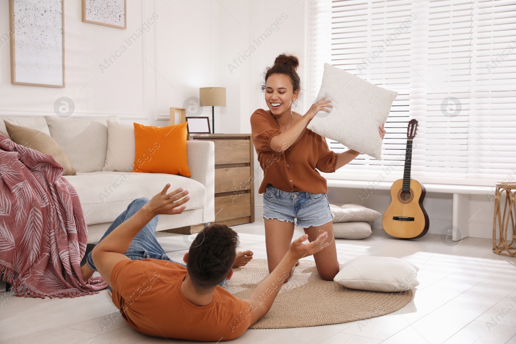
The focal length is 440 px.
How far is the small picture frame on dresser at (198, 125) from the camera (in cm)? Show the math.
Edge pixels: (187, 125), (209, 125)
Actual size ≈ 20.7 cm
Size in pixels = 209 − 187 = 22 px
Distance from the camera = focal length × actual size / size in pixels = 440 × 20.7 / 22 = 414.0 cm
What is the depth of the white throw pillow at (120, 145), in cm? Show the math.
Edge pixels: (121, 123), (117, 171)
Actual size ≈ 35.9 cm
Size in pixels = √((121 − 117)² + (171 − 123)²) = 48 px
Distance from the camera = focal length × actual size / size in pixels = 440 × 35.9 / 48 = 329.1 cm
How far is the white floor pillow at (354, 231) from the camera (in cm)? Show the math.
Edge pixels: (333, 230), (371, 230)
Actual size ≈ 29.6 cm
Size in pixels = 371 − 333 = 38 px
Distance from the camera = focal length × actual size / size in pixels = 440 × 29.6 / 38 = 342.7 cm
